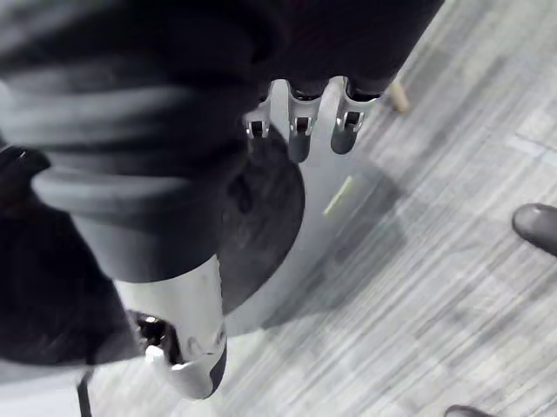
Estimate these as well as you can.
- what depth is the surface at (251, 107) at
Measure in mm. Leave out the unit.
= 61
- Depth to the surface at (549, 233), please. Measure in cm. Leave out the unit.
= 44.7
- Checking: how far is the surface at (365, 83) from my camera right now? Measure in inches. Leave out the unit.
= 3.5
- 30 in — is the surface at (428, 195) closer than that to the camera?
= Yes
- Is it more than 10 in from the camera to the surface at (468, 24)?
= Yes
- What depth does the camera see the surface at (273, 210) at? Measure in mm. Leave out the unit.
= 416
